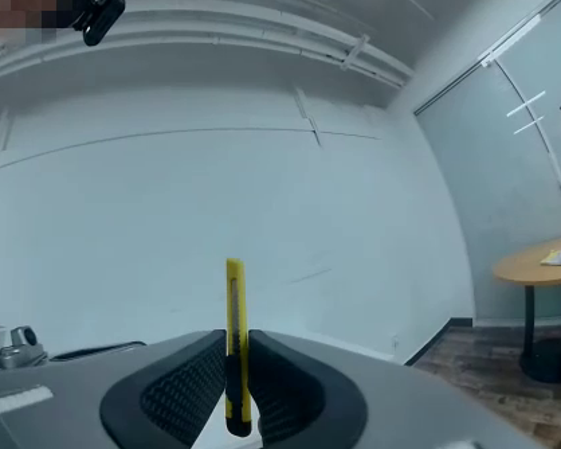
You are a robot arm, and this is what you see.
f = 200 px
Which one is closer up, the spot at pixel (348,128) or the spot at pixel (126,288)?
The spot at pixel (126,288) is nearer.
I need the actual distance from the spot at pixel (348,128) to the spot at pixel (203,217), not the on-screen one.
Somewhere around 156.7 cm.
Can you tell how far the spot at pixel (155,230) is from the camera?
Somewhere near 90.3 cm.
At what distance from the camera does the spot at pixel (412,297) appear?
It's 160.6 cm away.
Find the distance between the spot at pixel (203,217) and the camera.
103.5 cm.
